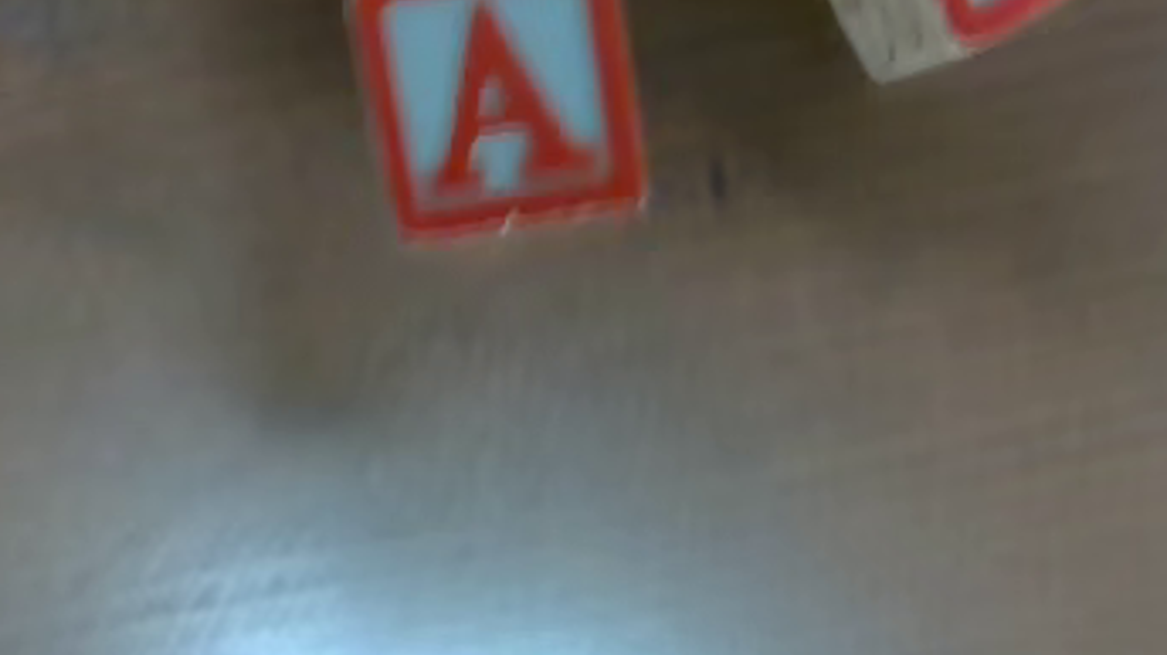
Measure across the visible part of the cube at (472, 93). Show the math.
Actual size: about 2.9 cm
Edges: (370, 109), (629, 71)
Apparent size = sqrt((629 - 370)^2 + (109 - 71)^2) = 262 px
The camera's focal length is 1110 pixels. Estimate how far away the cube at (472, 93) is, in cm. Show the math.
Distance = focal length * actual size / apparent size = 1110 * 2.9 / 262 = 12.3 cm
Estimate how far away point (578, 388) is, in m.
0.16
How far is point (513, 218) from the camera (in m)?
0.13
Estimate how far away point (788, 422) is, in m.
0.17
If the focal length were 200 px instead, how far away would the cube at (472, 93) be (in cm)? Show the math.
Distance = focal length * actual size / apparent size = 200 * 2.9 / 262 = 2.2 cm
